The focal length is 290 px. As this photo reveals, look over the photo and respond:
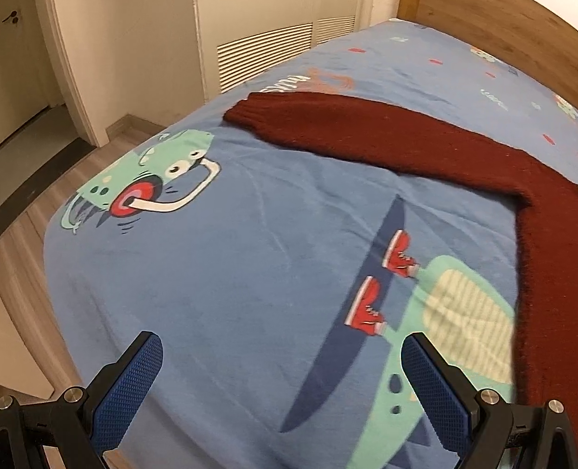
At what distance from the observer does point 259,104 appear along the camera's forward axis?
0.386 metres

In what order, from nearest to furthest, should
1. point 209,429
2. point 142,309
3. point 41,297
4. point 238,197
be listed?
point 209,429 < point 142,309 < point 238,197 < point 41,297

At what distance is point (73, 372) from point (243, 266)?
69.0cm

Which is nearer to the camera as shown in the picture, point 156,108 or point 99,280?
point 99,280

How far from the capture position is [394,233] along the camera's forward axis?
26.3 centimetres

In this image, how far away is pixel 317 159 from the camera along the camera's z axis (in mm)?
328

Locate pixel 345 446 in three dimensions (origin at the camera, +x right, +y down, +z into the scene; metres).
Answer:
(0.041, 0.147, 0.157)

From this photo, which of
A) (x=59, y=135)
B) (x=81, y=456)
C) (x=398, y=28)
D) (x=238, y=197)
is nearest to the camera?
(x=81, y=456)

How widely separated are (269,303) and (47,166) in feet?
5.155

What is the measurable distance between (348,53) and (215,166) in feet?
1.741

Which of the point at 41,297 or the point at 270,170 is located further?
the point at 41,297

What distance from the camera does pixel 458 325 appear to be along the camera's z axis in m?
0.207

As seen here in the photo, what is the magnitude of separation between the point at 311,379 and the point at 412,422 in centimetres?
8.6

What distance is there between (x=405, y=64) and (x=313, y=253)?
637 millimetres

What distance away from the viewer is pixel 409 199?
0.949ft

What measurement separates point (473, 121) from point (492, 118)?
10.0 cm

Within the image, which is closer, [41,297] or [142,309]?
[142,309]

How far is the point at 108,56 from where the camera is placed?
2.902 feet

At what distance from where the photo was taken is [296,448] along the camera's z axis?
0.156 m

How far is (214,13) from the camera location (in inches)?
25.95

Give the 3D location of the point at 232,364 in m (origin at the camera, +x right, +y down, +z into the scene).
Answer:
(-0.041, 0.095, 0.192)

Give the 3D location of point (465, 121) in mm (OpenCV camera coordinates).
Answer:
(326, -214, 425)

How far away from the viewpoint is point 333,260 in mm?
246
